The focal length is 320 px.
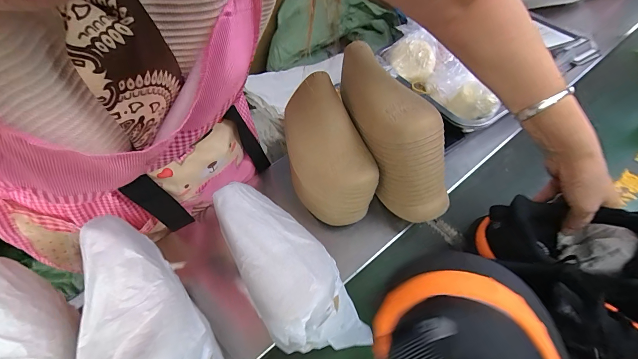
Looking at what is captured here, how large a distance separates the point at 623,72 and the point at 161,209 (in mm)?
1014

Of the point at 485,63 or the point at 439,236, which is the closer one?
the point at 485,63

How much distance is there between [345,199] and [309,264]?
0.309 ft

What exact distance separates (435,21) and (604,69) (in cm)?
75.1

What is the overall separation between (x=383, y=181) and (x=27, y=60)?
14.60 inches

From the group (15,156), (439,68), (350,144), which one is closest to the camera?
(15,156)

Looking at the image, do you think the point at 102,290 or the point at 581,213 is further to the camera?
the point at 581,213

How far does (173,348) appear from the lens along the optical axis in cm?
26.1

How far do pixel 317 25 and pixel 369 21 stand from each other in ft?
0.676

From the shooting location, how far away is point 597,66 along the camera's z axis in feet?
2.633

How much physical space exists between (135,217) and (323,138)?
261mm

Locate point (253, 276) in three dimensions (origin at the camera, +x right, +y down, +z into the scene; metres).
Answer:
(-0.075, 0.110, 0.364)

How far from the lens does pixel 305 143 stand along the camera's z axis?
1.489 feet

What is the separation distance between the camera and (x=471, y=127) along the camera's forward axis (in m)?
0.532

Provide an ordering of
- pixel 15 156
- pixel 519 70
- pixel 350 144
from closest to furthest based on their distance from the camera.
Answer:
pixel 15 156 < pixel 519 70 < pixel 350 144

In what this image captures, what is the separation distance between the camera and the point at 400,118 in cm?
37.4

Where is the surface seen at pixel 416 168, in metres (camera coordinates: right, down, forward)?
(0.117, -0.013, 0.389)

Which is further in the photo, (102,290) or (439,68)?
(439,68)

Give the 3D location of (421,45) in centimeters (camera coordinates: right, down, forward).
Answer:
(19.0, -24.8, 59.5)

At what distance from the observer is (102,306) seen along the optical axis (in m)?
0.297

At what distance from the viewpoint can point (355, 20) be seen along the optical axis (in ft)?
4.314

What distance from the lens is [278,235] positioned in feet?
1.291

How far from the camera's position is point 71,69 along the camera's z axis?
0.182 meters
